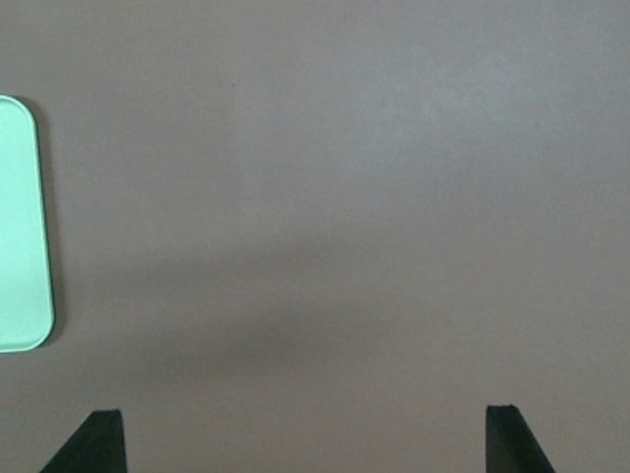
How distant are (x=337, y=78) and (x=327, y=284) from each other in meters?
0.21

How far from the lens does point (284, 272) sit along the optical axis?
64.6 cm

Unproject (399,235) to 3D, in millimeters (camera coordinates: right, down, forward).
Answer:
(87, -1, 634)

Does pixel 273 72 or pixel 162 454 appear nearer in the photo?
pixel 273 72

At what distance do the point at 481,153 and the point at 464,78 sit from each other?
78 mm

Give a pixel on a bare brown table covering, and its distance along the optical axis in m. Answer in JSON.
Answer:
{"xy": [470, 96], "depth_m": 0.611}

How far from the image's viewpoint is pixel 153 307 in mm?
660

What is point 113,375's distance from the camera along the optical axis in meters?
0.67

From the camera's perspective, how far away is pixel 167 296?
0.66 metres

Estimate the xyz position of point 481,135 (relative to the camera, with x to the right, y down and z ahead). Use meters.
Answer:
(0.171, -0.103, 0.616)

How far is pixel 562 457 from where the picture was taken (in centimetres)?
65.2

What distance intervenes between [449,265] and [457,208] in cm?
6.0

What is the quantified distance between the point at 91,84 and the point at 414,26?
33.8 centimetres

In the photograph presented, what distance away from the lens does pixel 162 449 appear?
678 millimetres

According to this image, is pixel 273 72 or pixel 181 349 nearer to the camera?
pixel 273 72

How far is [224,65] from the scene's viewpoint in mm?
624

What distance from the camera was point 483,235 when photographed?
62.8 cm

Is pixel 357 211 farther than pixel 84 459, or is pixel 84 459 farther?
pixel 357 211
